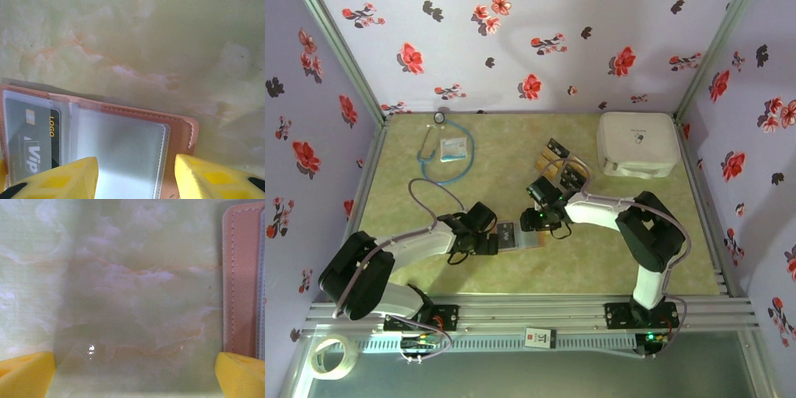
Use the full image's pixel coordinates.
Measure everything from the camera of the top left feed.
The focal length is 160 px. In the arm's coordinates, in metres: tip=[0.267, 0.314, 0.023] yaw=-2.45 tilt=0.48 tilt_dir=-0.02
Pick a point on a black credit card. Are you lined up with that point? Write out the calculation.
Black credit card: at (35, 141)
Spot straight below the gripper: (141, 156)
Gap right in the image ≈ -0.086 m
Gap up in the image ≈ 0.001 m
Image right, in the arm's axes = (cos(yaw), sin(yaw)) = (cos(-2.45), sin(-2.45)) = (-0.770, -0.638)
Image up, in the arm's axes = (-sin(yaw), cos(yaw)) = (0.638, -0.770)
Move = gap right * image right + gap up * image up = -0.086 * (-0.770, -0.638) + 0.001 * (0.638, -0.770) = (0.067, 0.054) m
Target = tip + move = (0.267, 0.314) + (0.067, 0.054) = (0.334, 0.368) m
Distance to move = sqrt(0.067^2 + 0.054^2) = 0.086 m
Lined up (within 0.02 m)? 0.086 >= 0.02, so no
